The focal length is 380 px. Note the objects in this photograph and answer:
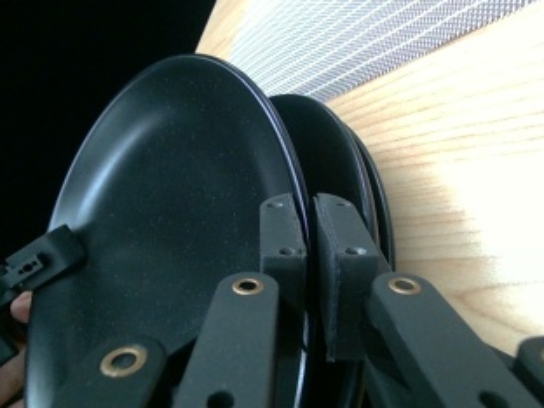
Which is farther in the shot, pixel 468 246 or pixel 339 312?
pixel 468 246

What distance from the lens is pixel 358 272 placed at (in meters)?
0.075

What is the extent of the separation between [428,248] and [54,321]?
21.3 centimetres

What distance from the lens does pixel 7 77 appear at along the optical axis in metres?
0.980

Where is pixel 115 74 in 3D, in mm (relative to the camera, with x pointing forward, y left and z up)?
(1133, 468, 390)

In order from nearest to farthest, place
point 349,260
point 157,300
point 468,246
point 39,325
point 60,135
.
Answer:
1. point 349,260
2. point 468,246
3. point 157,300
4. point 39,325
5. point 60,135

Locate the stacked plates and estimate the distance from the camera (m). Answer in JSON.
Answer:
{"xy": [353, 180], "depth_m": 0.109}

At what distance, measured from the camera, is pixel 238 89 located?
165 mm

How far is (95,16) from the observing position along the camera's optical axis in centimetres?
107.4

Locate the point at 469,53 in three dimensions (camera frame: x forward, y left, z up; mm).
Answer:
(146, -77, 58)

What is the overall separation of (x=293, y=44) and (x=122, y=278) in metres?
0.205

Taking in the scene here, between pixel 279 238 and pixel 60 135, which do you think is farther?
pixel 60 135

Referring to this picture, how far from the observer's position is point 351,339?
0.254 feet

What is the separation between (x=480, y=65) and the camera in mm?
139

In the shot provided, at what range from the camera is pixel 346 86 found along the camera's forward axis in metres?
0.206

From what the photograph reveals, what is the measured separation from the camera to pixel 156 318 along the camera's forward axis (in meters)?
0.184

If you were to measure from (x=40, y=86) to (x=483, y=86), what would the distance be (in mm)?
1171

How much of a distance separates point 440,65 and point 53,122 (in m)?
1.148
